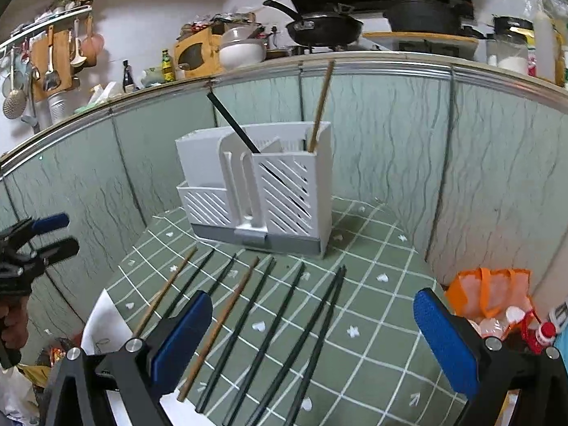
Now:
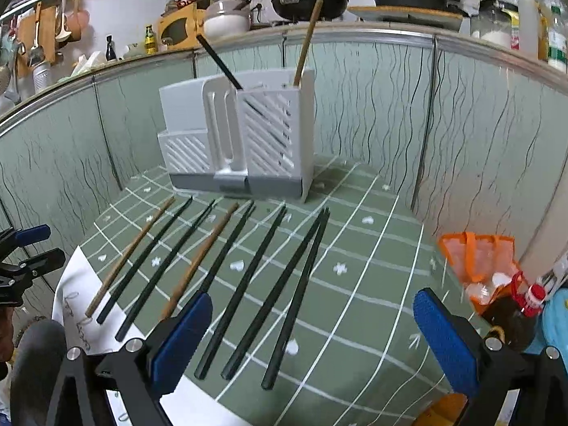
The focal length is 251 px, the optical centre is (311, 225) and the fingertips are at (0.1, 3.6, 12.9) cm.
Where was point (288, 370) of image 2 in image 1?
[302, 423]
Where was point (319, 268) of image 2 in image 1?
[334, 331]
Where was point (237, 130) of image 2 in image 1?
[255, 191]
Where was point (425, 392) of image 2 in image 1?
out of view
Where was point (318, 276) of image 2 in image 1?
[332, 339]
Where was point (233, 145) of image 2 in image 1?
[252, 204]
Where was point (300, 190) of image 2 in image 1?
[318, 248]
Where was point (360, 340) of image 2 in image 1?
[366, 399]
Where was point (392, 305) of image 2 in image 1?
[397, 368]
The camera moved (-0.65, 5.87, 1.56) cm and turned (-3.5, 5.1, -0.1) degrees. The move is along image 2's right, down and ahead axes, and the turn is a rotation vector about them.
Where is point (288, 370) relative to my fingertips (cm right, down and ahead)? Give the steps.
In image 1: (302, 423)
Lens distortion: too large to triangulate
Estimated depth ≈ 17.1 cm
Right of the camera ≈ -1.8 cm
Down from the camera ≈ 11.3 cm
Offset = (right, down, depth) - fingertips = (-1.8, 11.3, 17.1) - (0.1, 3.6, 12.9) = (-1.9, 7.7, 4.2) cm
Is that point where the fingertips would close? no
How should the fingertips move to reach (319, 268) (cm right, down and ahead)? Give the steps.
In image 1: (334, 331)
Lens distortion: too large to triangulate
Estimated depth ≈ 25.8 cm
Right of the camera = (x - centre x) × depth / focal length = (319 - 311) × 25.8 / 251 = 0.8 cm
Down from the camera = (y - centre y) × depth / focal length = (268 - 225) × 25.8 / 251 = 4.4 cm
Offset = (right, down, depth) - fingertips = (0.8, 4.4, 25.8) - (0.1, 3.6, 12.9) = (0.7, 0.8, 12.9) cm
Is that point where the fingertips would close? no
